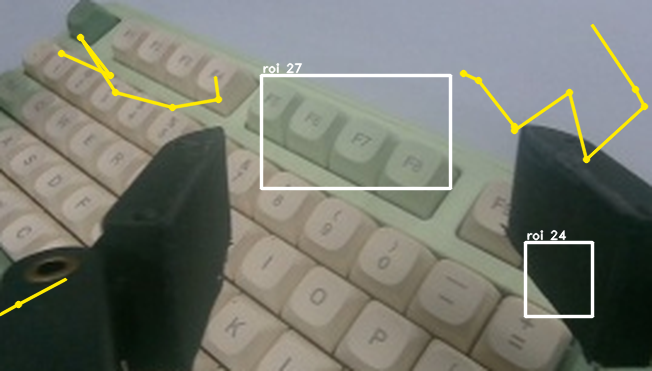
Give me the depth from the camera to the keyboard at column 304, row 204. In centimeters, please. Approximately 15.5 cm
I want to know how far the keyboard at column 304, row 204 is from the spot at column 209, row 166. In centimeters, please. Approximately 6.7 cm
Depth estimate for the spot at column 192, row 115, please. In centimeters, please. Approximately 19.7 cm
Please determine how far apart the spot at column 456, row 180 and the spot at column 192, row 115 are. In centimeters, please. Approximately 10.1 cm
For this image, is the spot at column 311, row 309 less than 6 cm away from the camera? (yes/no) No
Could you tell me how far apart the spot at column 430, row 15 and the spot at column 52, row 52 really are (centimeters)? Approximately 17.5 cm
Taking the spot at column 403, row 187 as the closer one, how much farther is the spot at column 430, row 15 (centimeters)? Approximately 10.4 cm
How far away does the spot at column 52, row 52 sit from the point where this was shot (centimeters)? Approximately 23.1 cm
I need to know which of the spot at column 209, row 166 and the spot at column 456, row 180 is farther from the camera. The spot at column 456, row 180
